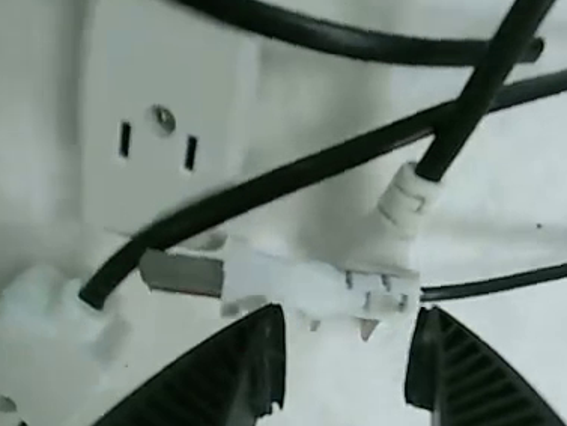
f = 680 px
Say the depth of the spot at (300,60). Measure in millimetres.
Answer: It's roughly 134 millimeters from the lens.
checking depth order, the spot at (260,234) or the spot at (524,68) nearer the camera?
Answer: The spot at (524,68) is closer.
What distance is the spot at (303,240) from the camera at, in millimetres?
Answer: Depth: 151 millimeters.
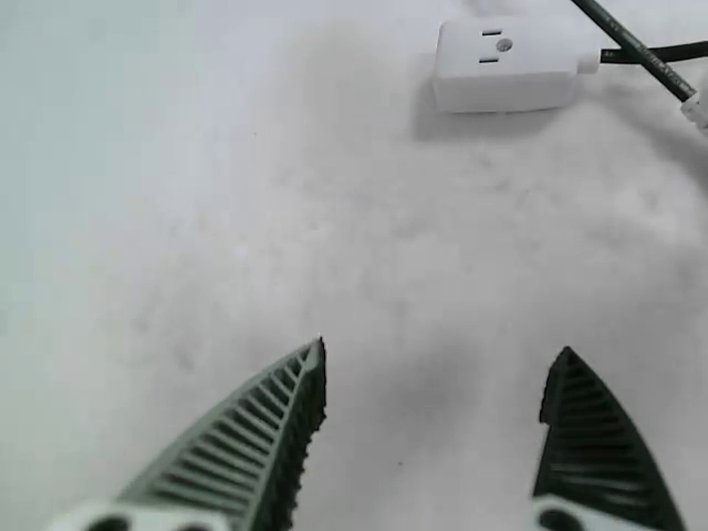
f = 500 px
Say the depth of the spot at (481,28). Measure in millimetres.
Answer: It's roughly 183 millimeters from the lens.
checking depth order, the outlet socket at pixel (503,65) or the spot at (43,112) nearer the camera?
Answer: The outlet socket at pixel (503,65) is closer.
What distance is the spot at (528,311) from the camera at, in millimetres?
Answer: Depth: 165 millimeters.
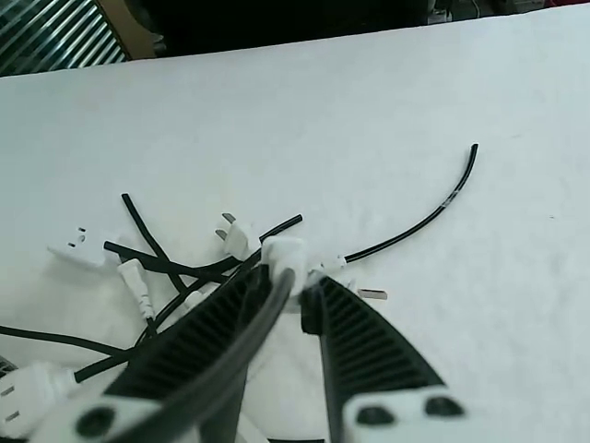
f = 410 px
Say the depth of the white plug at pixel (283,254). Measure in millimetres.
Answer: It's roughly 132 millimeters from the lens.
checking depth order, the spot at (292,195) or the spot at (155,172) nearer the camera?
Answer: The spot at (292,195) is closer.
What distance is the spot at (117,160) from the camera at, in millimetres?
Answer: Depth: 353 millimeters.
